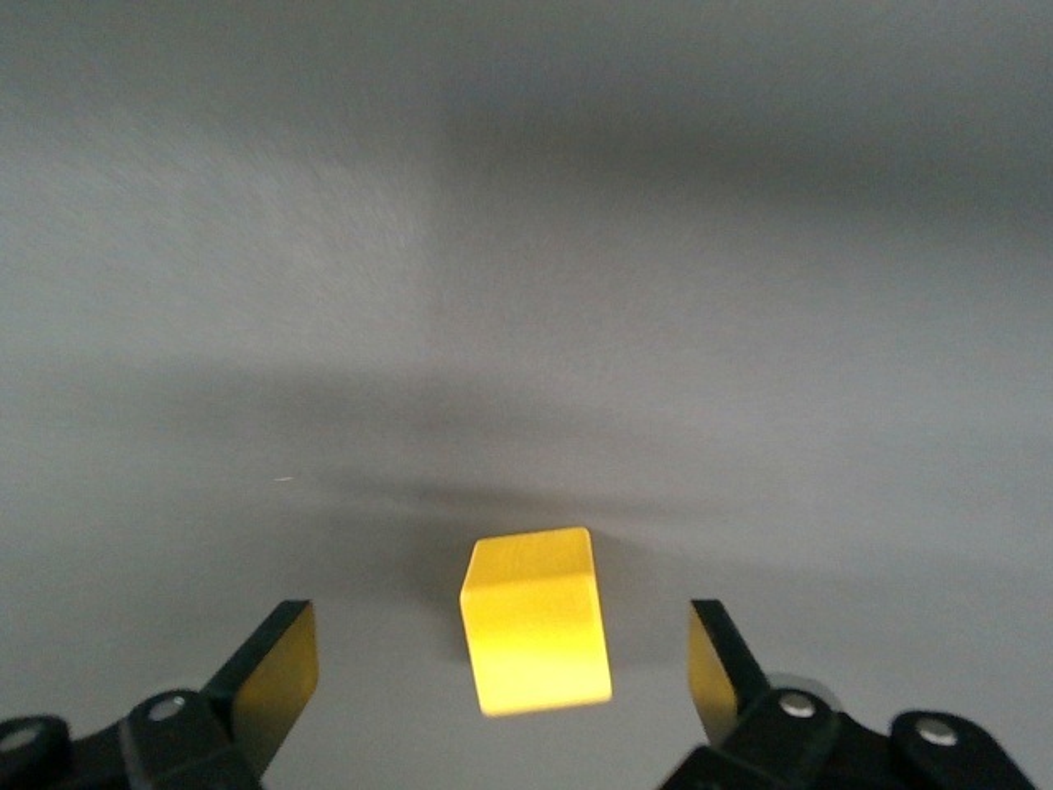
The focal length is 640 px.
### Would you mind estimating how wide the yellow block is (m)?
0.049 meters wide.

